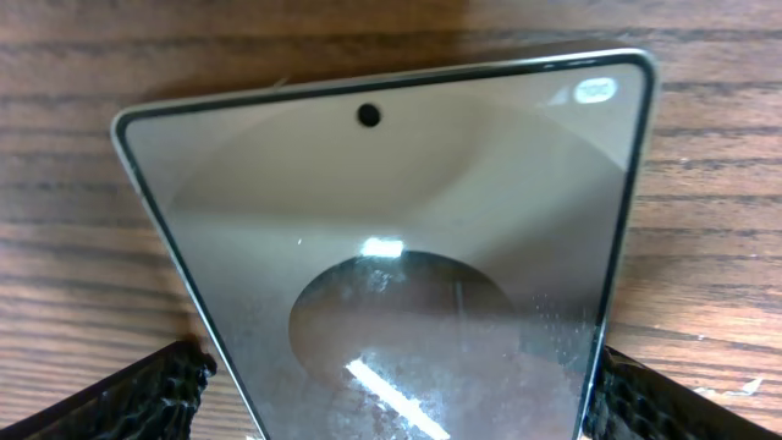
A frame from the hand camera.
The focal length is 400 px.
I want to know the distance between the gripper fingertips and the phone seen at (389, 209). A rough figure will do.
around 4 centimeters

